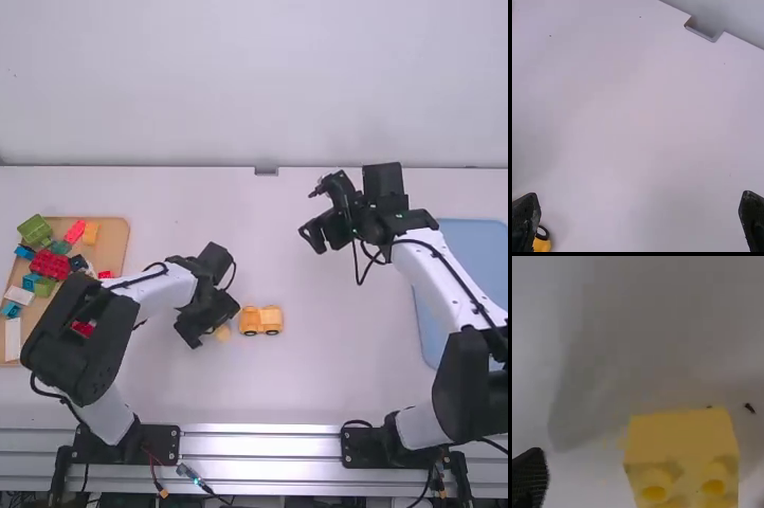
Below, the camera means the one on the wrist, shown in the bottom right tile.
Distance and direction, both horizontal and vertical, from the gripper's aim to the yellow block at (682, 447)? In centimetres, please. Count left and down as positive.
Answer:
-0.2, -1.8
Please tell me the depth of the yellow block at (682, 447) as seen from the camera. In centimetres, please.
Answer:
7.7
